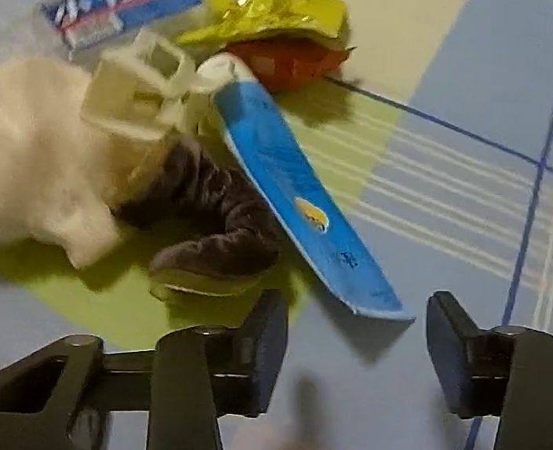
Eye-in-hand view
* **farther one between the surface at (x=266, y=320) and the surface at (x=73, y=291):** the surface at (x=73, y=291)
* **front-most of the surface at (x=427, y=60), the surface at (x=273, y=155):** the surface at (x=273, y=155)
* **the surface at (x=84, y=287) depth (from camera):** 20.2 centimeters
